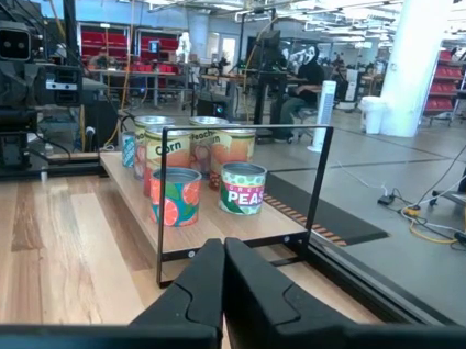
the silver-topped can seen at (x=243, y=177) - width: 0.063 m
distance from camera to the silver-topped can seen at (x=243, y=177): 0.497 m
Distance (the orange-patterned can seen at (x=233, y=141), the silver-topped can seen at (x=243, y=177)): 0.094 m
